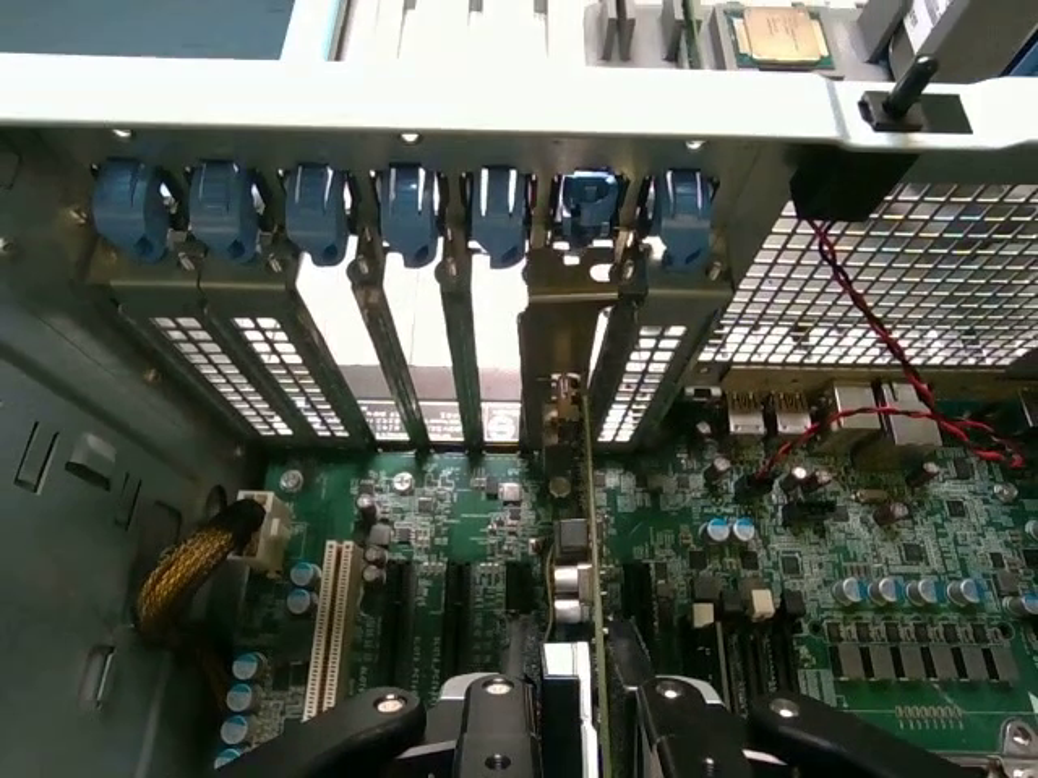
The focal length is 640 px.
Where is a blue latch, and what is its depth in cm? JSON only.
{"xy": [315, 201], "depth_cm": 13.6}
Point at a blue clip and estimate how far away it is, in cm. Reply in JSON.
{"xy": [132, 218], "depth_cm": 13.5}
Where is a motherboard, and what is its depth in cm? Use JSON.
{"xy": [870, 590], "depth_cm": 22.3}
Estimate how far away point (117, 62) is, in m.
0.114
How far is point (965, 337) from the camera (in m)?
0.207
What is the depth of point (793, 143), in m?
0.113
